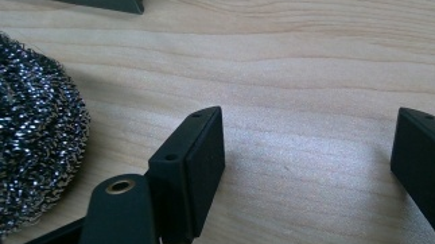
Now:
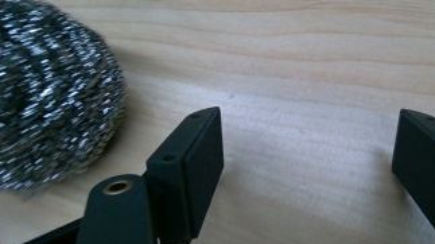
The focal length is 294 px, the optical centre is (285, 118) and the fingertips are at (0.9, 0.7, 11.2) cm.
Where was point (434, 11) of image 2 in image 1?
[423, 34]
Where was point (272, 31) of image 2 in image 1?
[254, 56]
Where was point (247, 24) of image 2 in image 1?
[227, 48]
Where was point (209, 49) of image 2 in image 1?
[186, 75]
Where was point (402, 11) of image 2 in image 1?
[390, 34]
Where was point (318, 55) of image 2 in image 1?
[303, 82]
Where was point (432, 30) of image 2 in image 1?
[422, 54]
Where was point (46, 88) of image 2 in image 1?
out of view
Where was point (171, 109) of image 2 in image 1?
[143, 144]
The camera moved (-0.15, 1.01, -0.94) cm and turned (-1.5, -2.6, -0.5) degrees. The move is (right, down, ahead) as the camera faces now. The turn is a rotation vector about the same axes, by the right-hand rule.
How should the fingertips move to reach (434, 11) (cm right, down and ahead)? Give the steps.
Match in image 1: (423, 34)
Lens distortion: small
With the camera's turn undone = (423, 34) rotated by (1.5, 2.6, 0.5) degrees = (442, 25)
Parallax in y = 25 − 11 = 14 px
Pixels from centre = 25 − 118 = -93 px
Depth = (focal length × move down − pixels from centre × move ahead) / parallax = (294 × 1.01 − (-93) × (-0.94)) / 14 = (296.94 − 87.42) / 14 = 209.52 / 14 = 15.0 cm
Right of the camera = (x − centre x) × depth / focal length = (434 − 285) × 15.0 / 294 = 7.6 cm
Down from the camera = (y − centre y) × depth / focal length = (11 − 118) × 15.0 / 294 = -5.5 cm
Offset = (right, down, depth) − fingertips = (7.6, -5.5, 15.0) − (0.9, 0.7, 11.2) = (6.7, -6.2, 3.8) cm
Between the fingers? no
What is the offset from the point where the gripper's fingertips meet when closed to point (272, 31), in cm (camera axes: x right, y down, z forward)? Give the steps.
Match in image 1: (254, 56)
Lens distortion: small
With the camera's turn undone = (254, 56) rotated by (1.5, 2.6, 0.5) degrees = (268, 48)
Parallax in y = 48 − 31 = 17 px
Pixels from centre = 48 − 118 = -70 px
Depth = (focal length × move down − pixels from centre × move ahead) / parallax = (294 × 1.01 − (-70) × (-0.94)) / 17 = (296.94 − 65.8) / 17 = 231.14 / 17 = 13.6 cm
Right of the camera = (x − centre x) × depth / focal length = (272 − 285) × 13.6 / 294 = -0.6 cm
Down from the camera = (y − centre y) × depth / focal length = (31 − 118) × 13.6 / 294 = -4.0 cm
Offset = (right, down, depth) − fingertips = (-0.6, -4.0, 13.6) − (0.9, 0.7, 11.2) = (-1.5, -4.7, 2.4) cm
Between the fingers? no
